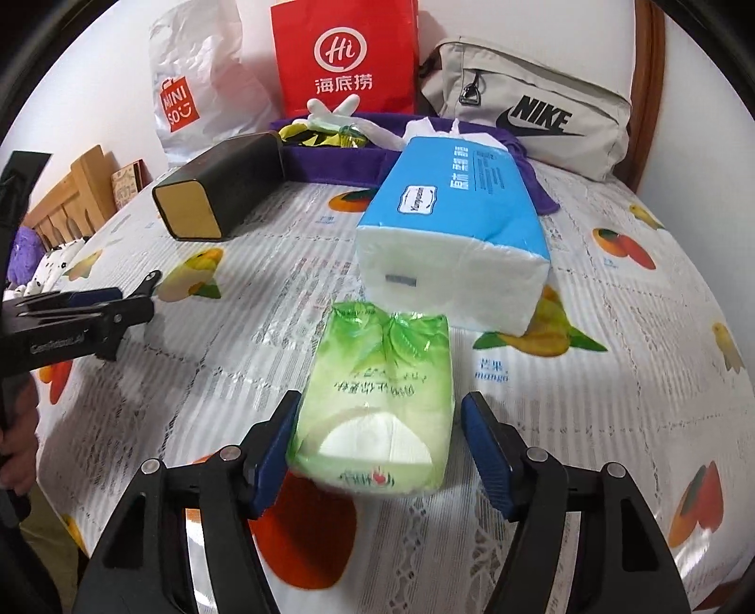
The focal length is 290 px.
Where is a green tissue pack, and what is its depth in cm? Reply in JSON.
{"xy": [376, 412], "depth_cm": 9.3}
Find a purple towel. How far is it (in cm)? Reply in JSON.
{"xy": [365, 167], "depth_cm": 24.7}
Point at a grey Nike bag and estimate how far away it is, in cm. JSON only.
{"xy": [570, 124], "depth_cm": 28.8}
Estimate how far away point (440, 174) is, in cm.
14.5
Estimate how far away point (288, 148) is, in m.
0.252
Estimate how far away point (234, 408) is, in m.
0.121
